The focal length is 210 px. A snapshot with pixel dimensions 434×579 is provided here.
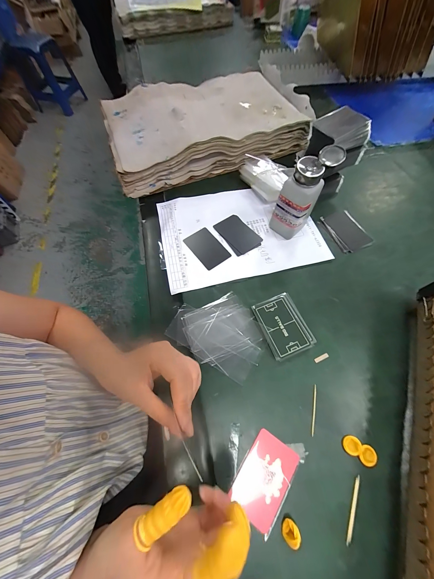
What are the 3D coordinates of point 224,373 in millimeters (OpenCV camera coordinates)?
(11, 121, 308)

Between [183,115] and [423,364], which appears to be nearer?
[423,364]

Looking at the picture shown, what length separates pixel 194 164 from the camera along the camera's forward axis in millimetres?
451

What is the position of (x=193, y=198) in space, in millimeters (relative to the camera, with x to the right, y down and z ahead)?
(-49, -193, 458)

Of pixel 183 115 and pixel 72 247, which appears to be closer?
pixel 183 115

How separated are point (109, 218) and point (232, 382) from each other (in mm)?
1520

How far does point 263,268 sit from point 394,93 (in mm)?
727

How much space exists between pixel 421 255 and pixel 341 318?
8.39 inches

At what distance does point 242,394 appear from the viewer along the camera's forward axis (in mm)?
295

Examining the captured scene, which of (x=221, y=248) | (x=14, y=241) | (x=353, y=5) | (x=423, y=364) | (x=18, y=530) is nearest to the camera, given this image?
(x=18, y=530)

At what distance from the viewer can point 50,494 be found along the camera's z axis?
0.20 metres

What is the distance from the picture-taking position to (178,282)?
372mm

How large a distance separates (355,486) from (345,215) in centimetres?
43.4

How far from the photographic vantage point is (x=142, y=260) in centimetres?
135.3

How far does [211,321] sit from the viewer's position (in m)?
0.34

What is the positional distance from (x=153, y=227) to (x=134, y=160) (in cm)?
13.5

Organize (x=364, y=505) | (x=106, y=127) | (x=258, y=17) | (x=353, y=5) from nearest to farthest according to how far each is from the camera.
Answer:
1. (x=364, y=505)
2. (x=106, y=127)
3. (x=353, y=5)
4. (x=258, y=17)

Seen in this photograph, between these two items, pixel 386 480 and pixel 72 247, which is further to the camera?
pixel 72 247

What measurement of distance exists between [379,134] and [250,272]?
0.56 m

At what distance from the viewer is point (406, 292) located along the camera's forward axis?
0.36 m

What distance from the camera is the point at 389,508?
24.3 cm

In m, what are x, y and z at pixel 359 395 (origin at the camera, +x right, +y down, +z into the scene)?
(0.192, 0.142, 0.288)

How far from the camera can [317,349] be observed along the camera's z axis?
322 mm
